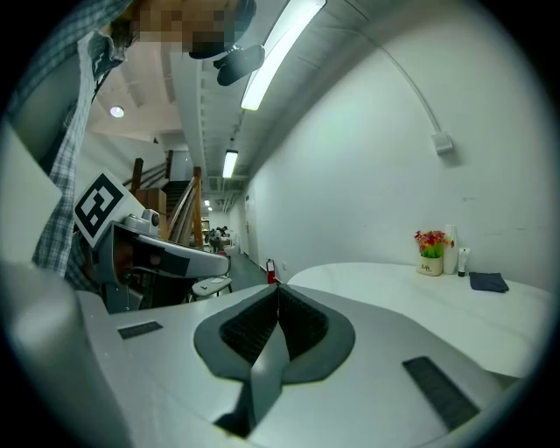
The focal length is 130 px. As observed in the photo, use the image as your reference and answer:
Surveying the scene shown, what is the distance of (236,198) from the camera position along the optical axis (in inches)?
176.58

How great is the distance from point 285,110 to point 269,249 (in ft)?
7.04

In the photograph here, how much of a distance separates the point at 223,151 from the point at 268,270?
2.38m

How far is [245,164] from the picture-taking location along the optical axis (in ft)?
9.78

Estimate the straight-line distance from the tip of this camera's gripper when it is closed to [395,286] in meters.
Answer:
0.55

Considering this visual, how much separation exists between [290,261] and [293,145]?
1404mm

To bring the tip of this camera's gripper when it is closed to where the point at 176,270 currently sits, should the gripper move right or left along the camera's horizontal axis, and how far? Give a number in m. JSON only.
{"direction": "left", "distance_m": 0.094}

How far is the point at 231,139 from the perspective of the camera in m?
2.03

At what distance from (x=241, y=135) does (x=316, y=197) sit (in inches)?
69.63

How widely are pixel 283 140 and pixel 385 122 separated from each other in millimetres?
1295

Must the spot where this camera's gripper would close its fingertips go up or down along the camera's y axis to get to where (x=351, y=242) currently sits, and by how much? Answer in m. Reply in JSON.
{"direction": "down", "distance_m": 0.095}

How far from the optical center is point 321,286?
0.50 meters

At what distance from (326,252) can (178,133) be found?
605.7cm

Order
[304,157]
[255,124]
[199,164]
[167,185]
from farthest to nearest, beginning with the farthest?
[167,185] → [199,164] → [255,124] → [304,157]

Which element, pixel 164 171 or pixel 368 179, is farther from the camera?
pixel 164 171

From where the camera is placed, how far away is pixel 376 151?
24.52 inches

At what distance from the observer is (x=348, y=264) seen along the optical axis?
0.70m

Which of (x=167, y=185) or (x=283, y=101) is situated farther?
(x=167, y=185)

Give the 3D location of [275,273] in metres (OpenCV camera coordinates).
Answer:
(-0.083, 0.864, 2.106)

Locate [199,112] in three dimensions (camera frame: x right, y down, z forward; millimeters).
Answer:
(-1013, -1362, 1220)

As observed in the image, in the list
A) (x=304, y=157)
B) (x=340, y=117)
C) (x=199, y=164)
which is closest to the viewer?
(x=340, y=117)

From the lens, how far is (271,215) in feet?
6.86

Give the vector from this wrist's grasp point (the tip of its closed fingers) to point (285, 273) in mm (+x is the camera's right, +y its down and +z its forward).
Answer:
(83, 669, 1653)

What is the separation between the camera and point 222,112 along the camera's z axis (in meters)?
1.41

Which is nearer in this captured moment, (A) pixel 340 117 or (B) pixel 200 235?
(A) pixel 340 117

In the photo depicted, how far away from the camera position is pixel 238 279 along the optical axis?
7.690 ft

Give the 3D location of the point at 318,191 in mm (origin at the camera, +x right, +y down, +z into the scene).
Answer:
(331, -264, 1120)
